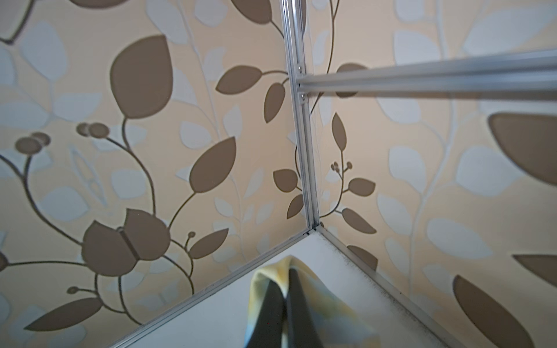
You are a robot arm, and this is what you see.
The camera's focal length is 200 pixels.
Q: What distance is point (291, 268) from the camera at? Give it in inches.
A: 4 in
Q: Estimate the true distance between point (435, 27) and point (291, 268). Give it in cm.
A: 33 cm
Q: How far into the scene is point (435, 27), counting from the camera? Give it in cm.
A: 25 cm
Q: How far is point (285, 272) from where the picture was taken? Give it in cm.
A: 9 cm
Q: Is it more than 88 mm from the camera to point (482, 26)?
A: Yes
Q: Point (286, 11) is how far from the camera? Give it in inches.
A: 18 in
